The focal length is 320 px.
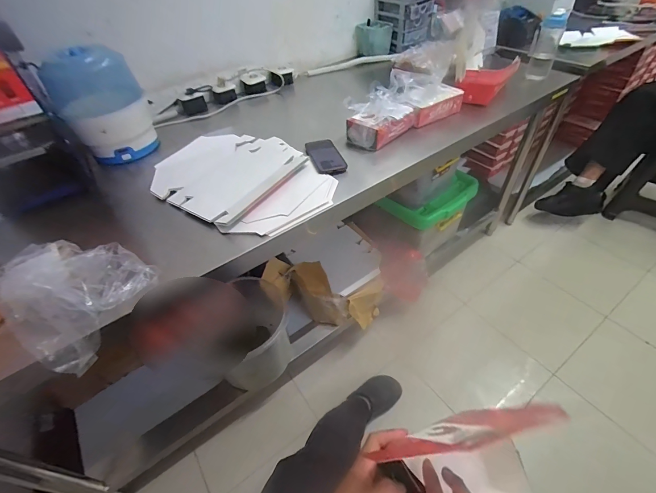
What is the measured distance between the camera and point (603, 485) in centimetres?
102.2

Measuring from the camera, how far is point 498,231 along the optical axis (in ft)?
5.623

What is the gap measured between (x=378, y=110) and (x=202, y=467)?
4.119 ft

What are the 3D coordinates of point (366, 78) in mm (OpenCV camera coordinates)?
(162, -698, 1348)

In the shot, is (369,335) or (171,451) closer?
(171,451)

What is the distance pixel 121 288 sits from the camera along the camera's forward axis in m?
0.589

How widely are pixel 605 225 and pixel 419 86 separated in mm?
1530

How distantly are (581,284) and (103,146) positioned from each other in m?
1.918

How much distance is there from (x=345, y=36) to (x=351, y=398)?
4.832 feet

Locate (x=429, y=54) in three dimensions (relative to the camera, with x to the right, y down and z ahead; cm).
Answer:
(40.1, -75.6, 127.7)

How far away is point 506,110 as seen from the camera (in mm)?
1039

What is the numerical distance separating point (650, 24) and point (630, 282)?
1.103m

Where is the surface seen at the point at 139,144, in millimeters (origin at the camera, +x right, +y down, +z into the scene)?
(-553, -300, 949)

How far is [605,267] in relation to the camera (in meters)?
1.569

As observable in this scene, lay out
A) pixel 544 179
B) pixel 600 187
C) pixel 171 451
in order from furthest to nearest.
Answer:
pixel 544 179
pixel 600 187
pixel 171 451

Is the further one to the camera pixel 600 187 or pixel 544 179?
pixel 544 179

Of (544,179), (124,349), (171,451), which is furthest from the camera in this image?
(544,179)

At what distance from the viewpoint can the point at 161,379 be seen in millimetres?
1064

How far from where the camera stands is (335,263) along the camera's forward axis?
52.61 inches

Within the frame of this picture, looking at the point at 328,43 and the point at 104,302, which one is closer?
the point at 104,302

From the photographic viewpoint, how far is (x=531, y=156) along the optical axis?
5.012ft

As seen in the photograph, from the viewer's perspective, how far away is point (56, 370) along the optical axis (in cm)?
50.7

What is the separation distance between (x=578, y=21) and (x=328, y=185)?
176.2 centimetres
